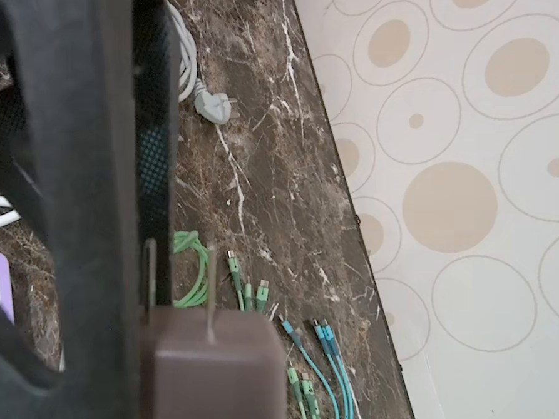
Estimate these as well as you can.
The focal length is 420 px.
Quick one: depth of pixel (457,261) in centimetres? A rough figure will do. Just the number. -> 58
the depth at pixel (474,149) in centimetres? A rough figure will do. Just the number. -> 57
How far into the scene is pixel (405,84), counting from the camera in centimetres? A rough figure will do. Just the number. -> 63
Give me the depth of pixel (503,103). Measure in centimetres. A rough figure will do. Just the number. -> 56
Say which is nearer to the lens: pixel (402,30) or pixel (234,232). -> pixel (234,232)
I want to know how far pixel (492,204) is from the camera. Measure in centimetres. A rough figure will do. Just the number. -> 56
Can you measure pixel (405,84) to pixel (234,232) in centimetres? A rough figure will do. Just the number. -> 32
